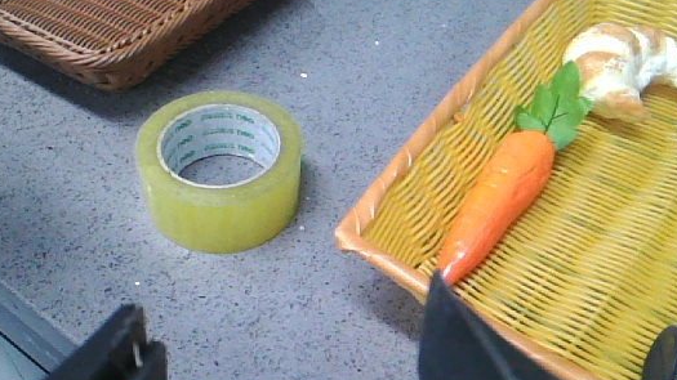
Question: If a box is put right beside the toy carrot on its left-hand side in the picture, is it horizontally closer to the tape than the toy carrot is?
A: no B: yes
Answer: B

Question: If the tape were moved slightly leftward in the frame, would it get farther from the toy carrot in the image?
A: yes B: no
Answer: A

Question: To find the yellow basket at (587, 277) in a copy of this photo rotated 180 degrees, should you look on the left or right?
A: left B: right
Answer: A

